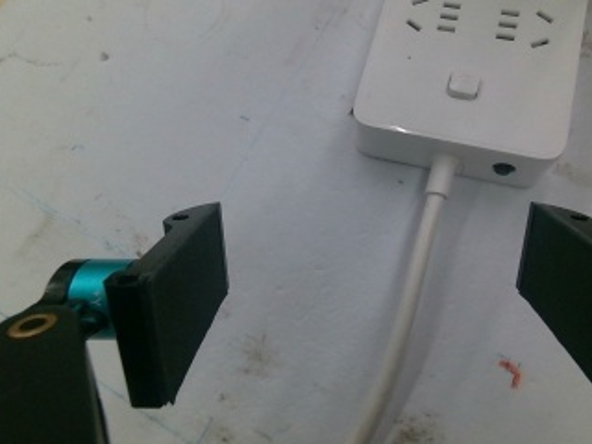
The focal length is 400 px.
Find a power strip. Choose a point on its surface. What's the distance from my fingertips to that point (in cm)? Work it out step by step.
Where the fingertips would meet: at (371, 248), depth ≈ 11.4 cm
Power strip: at (465, 95), depth ≈ 16.3 cm
Ahead = object depth - fingertip depth = 16.3 - 11.4 = 4.9 cm
Right of the fingertips ≈ 4.3 cm
Down from the fingertips ≈ -5.9 cm
Total distance = sqrt(ahead^2 + right^2 + down^2) = sqrt(4.9^2 + 4.3^2 + (-5.9)^2) = 8.8 cm
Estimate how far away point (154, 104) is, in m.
0.22
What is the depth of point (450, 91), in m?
0.17
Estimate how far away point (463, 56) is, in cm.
17.1
